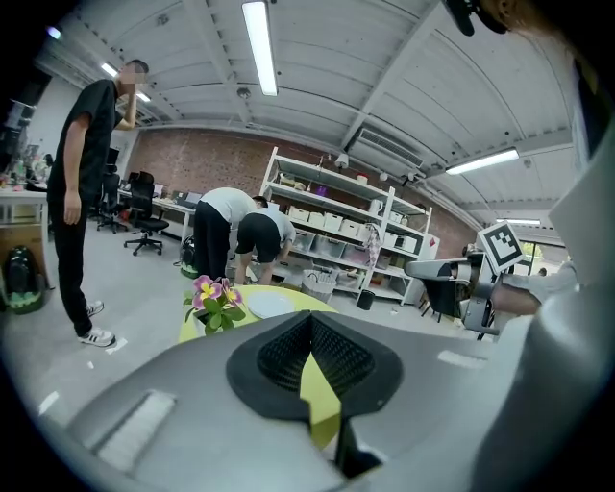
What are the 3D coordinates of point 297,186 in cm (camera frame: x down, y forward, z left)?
(-78.6, 196.5, 17.3)

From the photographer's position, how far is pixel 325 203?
2.264 meters

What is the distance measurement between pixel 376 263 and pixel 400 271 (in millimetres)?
609

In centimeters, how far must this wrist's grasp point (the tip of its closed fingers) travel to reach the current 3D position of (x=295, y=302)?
44.1

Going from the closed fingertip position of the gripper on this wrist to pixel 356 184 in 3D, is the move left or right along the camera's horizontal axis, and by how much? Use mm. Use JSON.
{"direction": "right", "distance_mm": 716}

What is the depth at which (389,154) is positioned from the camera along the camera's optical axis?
2077 millimetres

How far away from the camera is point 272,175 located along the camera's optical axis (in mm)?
2495

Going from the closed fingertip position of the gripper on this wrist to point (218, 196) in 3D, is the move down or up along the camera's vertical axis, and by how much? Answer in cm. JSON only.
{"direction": "up", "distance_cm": 48.5}

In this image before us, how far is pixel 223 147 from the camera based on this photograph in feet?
7.703

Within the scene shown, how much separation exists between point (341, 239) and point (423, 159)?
2.260 m

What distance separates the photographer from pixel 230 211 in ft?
4.169

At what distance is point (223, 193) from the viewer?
123.2cm

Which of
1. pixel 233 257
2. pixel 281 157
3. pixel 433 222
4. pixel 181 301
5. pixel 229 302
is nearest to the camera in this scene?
pixel 229 302

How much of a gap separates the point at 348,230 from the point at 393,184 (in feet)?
5.685

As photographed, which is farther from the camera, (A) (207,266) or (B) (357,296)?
(B) (357,296)

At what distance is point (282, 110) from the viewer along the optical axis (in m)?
1.993

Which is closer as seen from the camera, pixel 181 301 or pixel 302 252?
pixel 181 301

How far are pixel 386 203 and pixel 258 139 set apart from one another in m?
2.646

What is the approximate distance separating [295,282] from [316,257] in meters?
0.479

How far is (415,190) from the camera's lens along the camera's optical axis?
2.852 meters

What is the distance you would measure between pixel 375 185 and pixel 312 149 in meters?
1.451

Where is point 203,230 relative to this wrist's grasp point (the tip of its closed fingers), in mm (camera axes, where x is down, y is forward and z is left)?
(-176, 1122, 1045)

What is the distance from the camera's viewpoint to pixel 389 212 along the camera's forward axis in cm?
215.9

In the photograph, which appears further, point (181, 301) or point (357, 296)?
point (357, 296)

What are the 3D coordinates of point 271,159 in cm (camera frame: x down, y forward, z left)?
(-122.0, 191.3, 55.6)

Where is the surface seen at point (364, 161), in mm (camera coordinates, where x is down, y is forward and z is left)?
(-1580, 2530, -1072)

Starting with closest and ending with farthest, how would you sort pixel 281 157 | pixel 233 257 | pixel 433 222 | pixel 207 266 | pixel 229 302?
pixel 229 302 < pixel 207 266 < pixel 281 157 < pixel 233 257 < pixel 433 222
